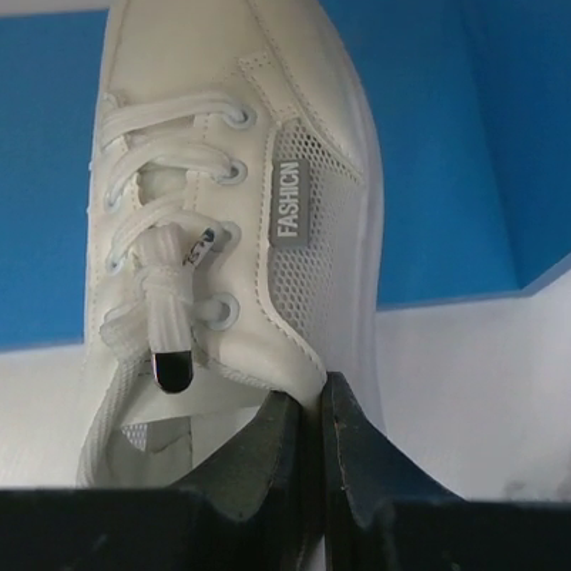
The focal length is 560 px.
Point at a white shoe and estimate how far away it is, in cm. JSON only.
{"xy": [234, 245], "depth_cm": 13.7}
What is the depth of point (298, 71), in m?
0.157
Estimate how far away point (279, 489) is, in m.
0.076
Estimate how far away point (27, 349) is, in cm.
28.3
